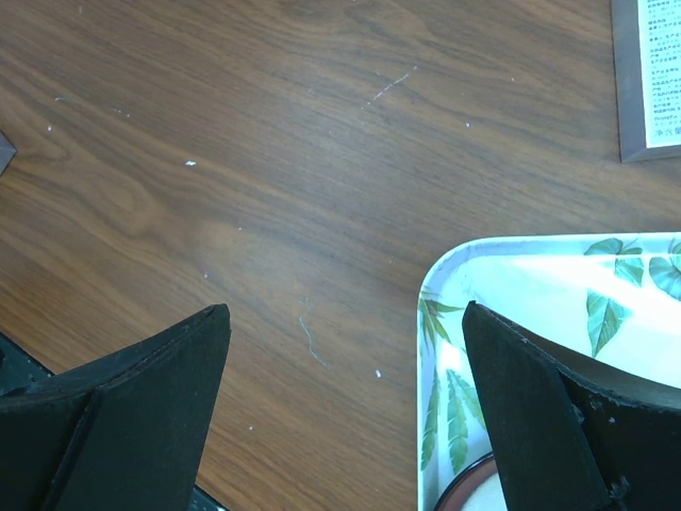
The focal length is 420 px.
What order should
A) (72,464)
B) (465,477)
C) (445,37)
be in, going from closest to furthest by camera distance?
(72,464) < (465,477) < (445,37)

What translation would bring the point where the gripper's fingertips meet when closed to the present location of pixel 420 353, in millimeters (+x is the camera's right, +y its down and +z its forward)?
(46, 39, 111)

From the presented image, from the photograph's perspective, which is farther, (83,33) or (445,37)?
(83,33)

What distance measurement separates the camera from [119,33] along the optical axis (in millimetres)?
340

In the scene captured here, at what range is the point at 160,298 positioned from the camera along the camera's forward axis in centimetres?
33.7

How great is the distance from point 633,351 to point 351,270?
177 millimetres

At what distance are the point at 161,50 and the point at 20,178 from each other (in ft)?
0.59

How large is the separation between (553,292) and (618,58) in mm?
138

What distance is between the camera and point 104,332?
354 mm

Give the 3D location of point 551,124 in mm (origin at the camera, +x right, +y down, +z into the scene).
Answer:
(123, -84, 252)

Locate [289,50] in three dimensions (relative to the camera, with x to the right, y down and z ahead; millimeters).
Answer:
(-42, -152, 298)

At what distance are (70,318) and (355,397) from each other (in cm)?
26.3

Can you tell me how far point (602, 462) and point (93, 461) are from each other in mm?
86

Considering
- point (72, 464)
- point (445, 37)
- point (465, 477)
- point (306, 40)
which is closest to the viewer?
point (72, 464)

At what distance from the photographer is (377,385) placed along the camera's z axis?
0.29 metres

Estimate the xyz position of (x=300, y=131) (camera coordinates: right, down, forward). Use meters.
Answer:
(-0.034, -0.093, 0.298)

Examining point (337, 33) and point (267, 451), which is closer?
point (337, 33)

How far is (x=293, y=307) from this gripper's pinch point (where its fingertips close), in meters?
0.16

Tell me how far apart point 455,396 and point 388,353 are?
0.167ft

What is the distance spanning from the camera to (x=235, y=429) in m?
0.32

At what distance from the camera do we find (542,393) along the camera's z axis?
88 millimetres

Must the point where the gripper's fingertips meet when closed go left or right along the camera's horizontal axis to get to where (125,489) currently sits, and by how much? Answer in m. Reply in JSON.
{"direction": "left", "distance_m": 0.043}

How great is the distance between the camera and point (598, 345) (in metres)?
0.24

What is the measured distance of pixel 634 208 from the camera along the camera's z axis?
9.51 inches

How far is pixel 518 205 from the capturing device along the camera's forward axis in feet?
0.85

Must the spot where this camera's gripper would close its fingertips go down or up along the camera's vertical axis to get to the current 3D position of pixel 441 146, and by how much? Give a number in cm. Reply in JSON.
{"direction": "up", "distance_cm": 9.3}

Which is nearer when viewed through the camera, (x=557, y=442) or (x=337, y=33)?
(x=557, y=442)
